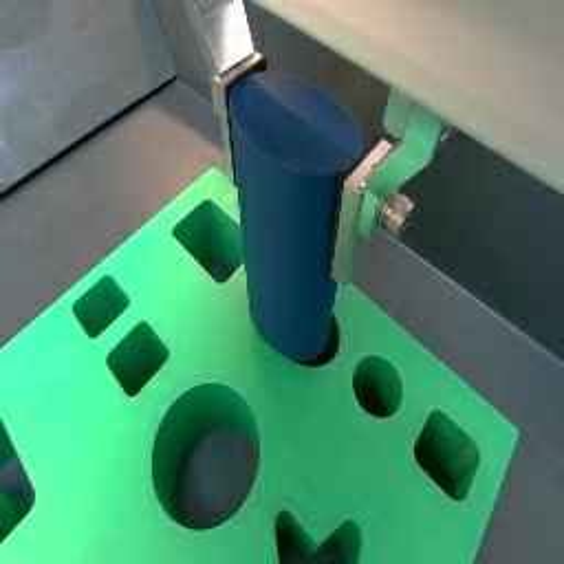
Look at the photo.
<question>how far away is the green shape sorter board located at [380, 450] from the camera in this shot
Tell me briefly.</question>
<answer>Depth: 167 millimeters.</answer>
